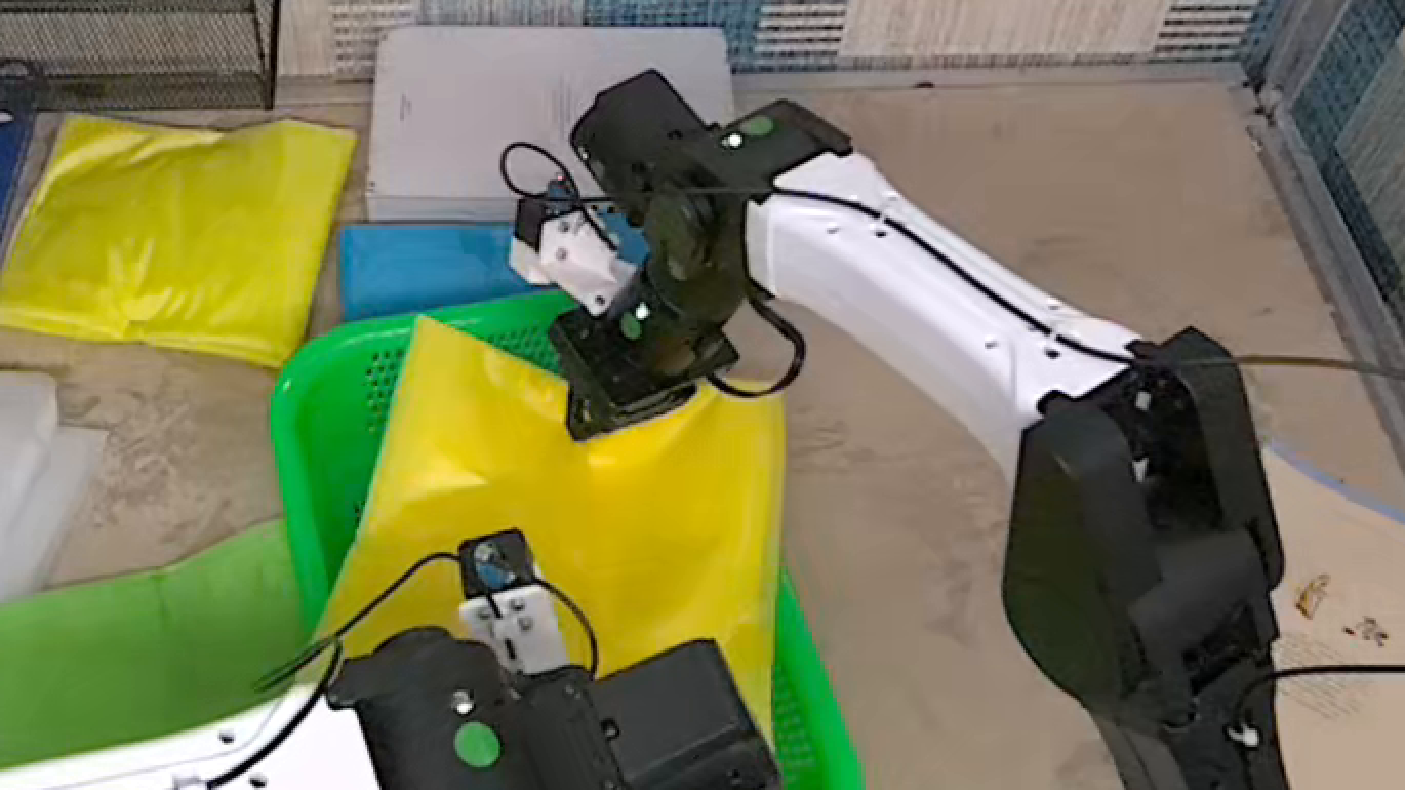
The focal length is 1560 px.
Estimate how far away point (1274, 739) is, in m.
0.625
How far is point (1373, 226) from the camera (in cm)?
115.6
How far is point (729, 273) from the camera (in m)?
0.727
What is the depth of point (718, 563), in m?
0.851
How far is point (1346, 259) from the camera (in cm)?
117.4
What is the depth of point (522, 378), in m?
0.953
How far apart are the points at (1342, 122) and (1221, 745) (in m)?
0.749
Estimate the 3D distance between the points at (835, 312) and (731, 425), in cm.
22.8
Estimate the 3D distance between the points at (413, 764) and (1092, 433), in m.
0.275
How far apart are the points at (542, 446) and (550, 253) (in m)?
0.116
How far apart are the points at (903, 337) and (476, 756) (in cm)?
26.2
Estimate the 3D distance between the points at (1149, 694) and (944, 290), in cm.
17.3
